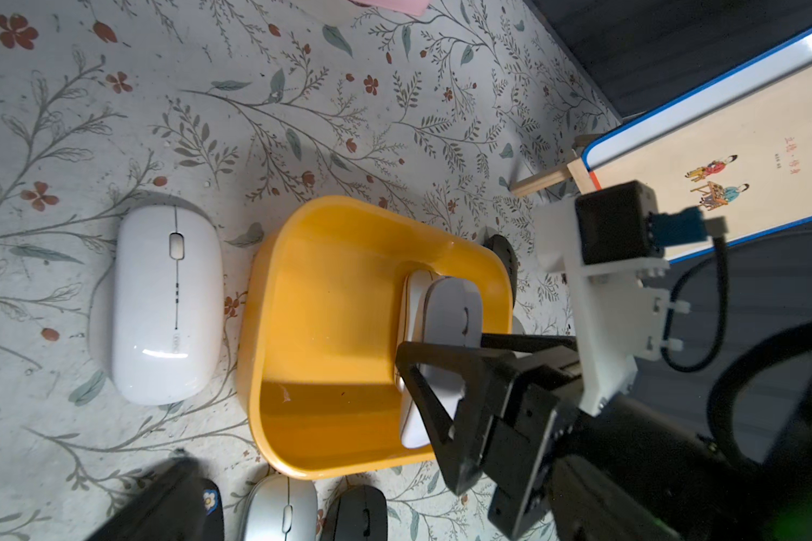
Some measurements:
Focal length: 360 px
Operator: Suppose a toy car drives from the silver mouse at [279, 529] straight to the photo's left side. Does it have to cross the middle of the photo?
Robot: no
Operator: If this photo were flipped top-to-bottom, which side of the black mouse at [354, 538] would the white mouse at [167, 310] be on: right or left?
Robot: left
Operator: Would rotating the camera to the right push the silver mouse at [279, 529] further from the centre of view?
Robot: yes
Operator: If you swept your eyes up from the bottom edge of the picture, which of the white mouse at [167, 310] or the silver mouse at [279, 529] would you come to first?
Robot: the silver mouse
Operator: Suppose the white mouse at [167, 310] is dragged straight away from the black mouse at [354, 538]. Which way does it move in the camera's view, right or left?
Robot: left
